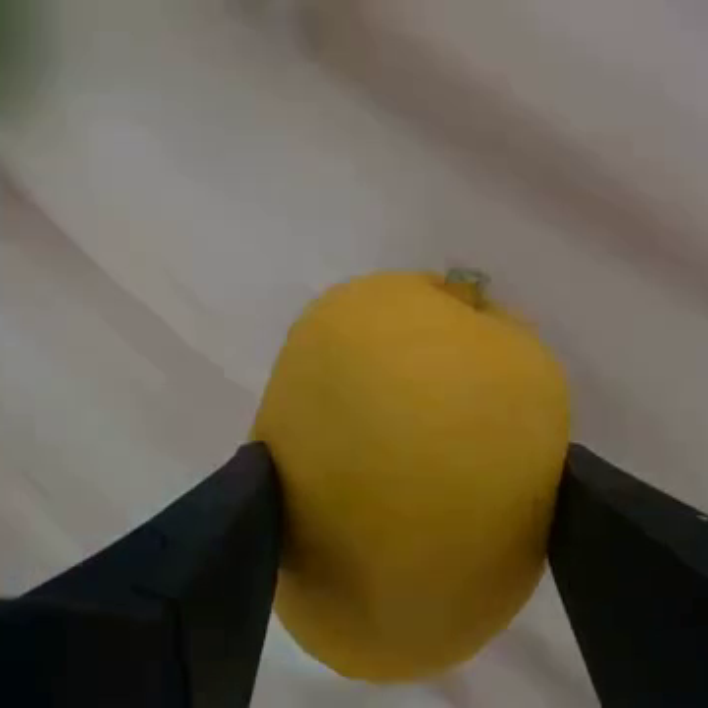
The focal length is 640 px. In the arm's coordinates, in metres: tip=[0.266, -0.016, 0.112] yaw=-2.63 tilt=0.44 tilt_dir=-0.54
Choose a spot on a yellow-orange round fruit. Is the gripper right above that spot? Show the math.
Yellow-orange round fruit: at (412, 472)
Going straight down, the gripper lands at: (418, 466)
Error right in the image ≈ 0.001 m
Error up in the image ≈ 0.003 m
Image right, in the arm's axes = (cos(yaw), sin(yaw)) = (cos(-2.63), sin(-2.63)) = (-0.872, -0.490)
Image up, in the arm's axes = (-sin(yaw), cos(yaw)) = (0.490, -0.872)
Move = error right * image right + error up * image up = 0.001 * (-0.872, -0.490) + 0.003 * (0.490, -0.872) = (0.001, -0.003) m
Goal = tip + move = (0.266, -0.016) + (0.001, -0.003) = (0.267, -0.019) m
Length of the move = sqrt(0.001^2 + (-0.003)^2) = 0.003 m
Lined up (within 0.02 m)? 0.003 < 0.02, so yes
